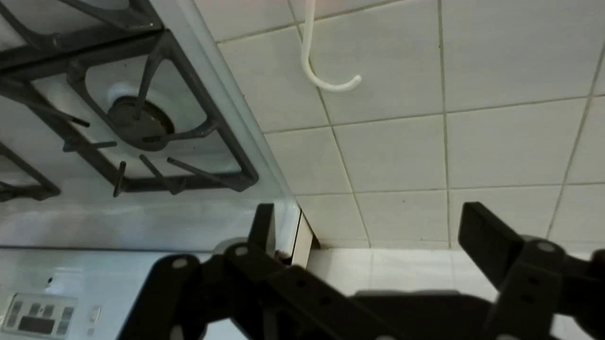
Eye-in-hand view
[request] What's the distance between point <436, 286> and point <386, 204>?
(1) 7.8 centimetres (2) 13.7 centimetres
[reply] (2)
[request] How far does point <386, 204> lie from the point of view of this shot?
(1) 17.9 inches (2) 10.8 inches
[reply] (1)
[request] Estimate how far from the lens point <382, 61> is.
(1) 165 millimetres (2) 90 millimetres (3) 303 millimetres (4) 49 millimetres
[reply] (3)
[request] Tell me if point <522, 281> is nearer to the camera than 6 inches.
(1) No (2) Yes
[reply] (2)
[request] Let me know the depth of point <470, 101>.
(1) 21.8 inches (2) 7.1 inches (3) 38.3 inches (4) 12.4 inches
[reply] (4)
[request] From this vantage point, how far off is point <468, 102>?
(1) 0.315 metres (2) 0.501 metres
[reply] (1)
